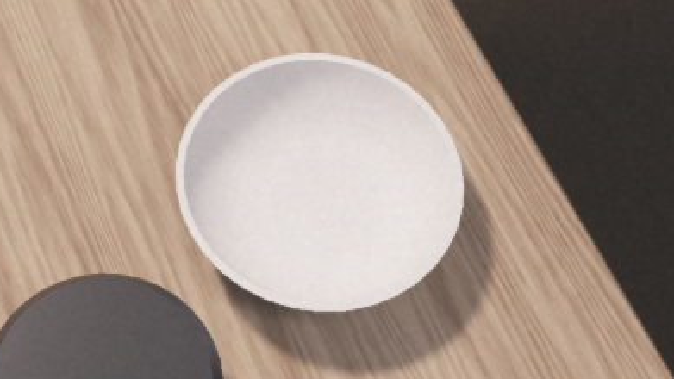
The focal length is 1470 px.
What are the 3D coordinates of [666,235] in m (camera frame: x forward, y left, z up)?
(1.207, -0.263, -0.036)

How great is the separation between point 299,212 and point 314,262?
22mm

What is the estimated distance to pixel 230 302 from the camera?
56.8 centimetres

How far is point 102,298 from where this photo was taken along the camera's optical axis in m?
0.53

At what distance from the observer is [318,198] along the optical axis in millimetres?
588

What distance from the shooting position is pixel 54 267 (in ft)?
1.86

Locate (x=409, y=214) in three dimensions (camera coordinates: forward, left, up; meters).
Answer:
(0.586, -0.028, -0.010)

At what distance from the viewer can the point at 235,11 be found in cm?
62.8

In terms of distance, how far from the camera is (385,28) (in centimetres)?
63.3

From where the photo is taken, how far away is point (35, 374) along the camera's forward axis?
51.0 cm

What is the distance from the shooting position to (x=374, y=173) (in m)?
0.60
